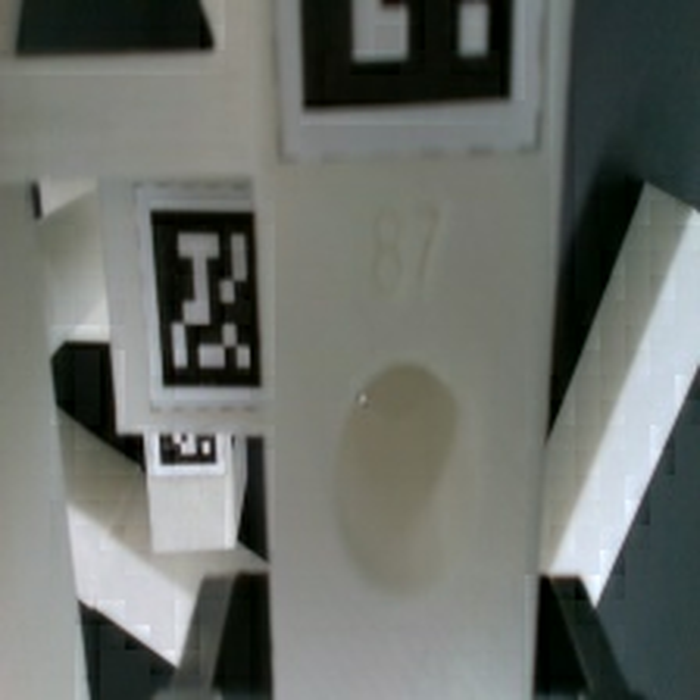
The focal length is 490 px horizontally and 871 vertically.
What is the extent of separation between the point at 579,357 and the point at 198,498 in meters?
0.148

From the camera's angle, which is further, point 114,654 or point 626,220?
point 114,654

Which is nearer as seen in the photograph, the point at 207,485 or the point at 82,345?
the point at 207,485

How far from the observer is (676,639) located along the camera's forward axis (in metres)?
0.218

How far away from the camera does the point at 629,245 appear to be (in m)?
0.181

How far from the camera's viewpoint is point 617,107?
0.585 feet

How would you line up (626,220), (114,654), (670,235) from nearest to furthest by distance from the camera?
(670,235) → (626,220) → (114,654)

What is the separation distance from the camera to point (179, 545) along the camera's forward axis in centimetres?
17.7

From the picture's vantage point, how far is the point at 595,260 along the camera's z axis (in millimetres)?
189

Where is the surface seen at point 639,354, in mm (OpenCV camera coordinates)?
(95, 2, 166)

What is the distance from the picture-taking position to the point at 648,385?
0.548 ft

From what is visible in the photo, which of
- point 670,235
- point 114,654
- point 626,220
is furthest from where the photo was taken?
point 114,654

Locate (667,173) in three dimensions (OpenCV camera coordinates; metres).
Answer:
(0.115, -0.035, 0.182)

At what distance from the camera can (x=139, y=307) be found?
9.0 centimetres

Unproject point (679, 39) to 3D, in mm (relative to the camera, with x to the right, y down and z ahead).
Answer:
(114, -60, 173)

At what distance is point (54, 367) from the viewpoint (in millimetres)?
201

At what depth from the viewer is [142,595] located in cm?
18.5

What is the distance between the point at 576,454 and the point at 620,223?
0.052 metres

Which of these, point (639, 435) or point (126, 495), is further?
point (126, 495)

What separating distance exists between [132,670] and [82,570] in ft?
0.188

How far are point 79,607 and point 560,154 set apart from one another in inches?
9.02

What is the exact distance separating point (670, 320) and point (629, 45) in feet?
0.185

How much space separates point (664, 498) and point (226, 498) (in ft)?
0.580
